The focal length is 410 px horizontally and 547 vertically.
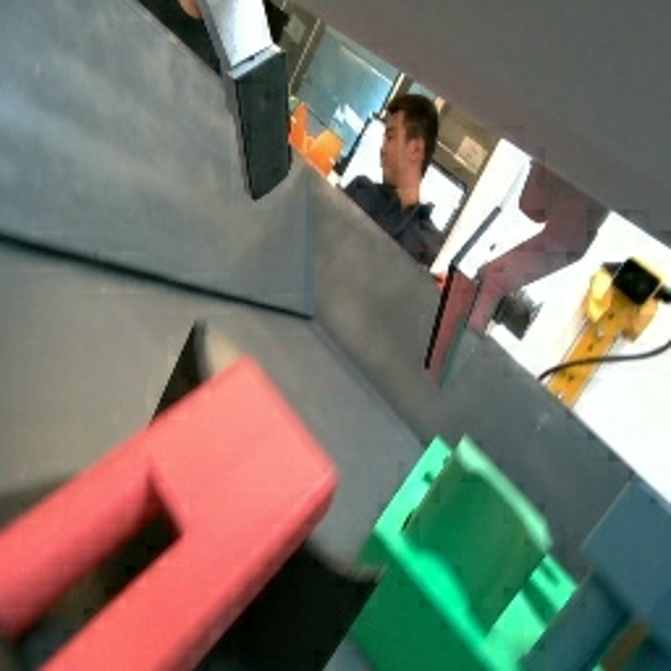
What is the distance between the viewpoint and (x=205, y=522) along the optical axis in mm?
136

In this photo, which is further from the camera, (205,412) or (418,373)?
(418,373)

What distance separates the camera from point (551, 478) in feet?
1.64

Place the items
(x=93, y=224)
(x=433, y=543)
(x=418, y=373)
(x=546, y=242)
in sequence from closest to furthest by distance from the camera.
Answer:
1. (x=546, y=242)
2. (x=433, y=543)
3. (x=93, y=224)
4. (x=418, y=373)

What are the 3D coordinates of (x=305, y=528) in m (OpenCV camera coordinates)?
(-0.008, 0.053, 0.150)

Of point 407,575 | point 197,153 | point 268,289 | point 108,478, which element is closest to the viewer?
point 108,478

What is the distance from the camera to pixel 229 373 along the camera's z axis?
0.17 meters

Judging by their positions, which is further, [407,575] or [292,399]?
[292,399]

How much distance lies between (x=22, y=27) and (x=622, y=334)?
686mm

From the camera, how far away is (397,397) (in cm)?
58.6

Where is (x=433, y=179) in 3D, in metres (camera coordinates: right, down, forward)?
(0.609, -0.673, 2.342)

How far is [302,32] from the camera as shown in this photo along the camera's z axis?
5009 millimetres

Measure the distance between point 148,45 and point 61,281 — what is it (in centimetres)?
22.1

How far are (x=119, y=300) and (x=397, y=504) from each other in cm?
24.2

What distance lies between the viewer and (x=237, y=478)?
14.6cm

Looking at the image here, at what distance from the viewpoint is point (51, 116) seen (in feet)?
1.02

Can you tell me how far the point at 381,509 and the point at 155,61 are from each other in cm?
39.8

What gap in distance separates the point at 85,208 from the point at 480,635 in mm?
357

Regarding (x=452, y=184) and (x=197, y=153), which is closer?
(x=197, y=153)

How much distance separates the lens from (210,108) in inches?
18.86

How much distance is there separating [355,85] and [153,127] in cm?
494.4

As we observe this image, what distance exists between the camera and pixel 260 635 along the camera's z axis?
16.8cm

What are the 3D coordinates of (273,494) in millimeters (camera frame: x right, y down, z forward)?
(-19, 42, 146)
